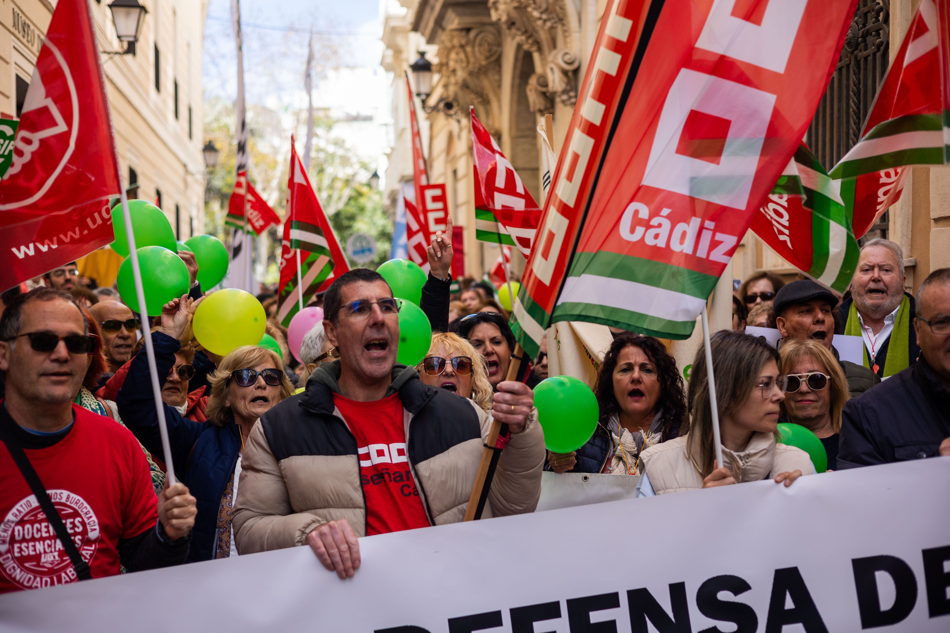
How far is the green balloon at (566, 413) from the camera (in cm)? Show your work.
Edges: (566, 375), (566, 453)
Physical span: about 28.5 cm
Span in the image = 453 - 375 = 78 px
Focal length: about 900 px
Distance from the camera = focal length * physical span / span in the image = 900 * 28.5 / 78 = 328.8 cm
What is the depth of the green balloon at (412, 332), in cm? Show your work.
Edges: (414, 303), (413, 366)
Physical span: about 27.7 cm
Span in the image = sqrt((414 - 413)^2 + (366 - 303)^2) = 63 px
Distance from the camera = focal length * physical span / span in the image = 900 * 27.7 / 63 = 395.7 cm
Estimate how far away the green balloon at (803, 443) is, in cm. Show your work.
Edges: (777, 423), (827, 465)
Physical span: about 25.6 cm
Span in the image = sqrt((827 - 777)^2 + (465 - 423)^2) = 65 px
Distance from the camera = focal length * physical span / span in the image = 900 * 25.6 / 65 = 354.5 cm
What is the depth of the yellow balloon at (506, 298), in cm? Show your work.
Edges: (512, 281), (506, 311)
Physical span: about 26.7 cm
Span in the image = sqrt((512 - 506)^2 + (311 - 281)^2) = 31 px
Distance from the camera = focal length * physical span / span in the image = 900 * 26.7 / 31 = 775.2 cm
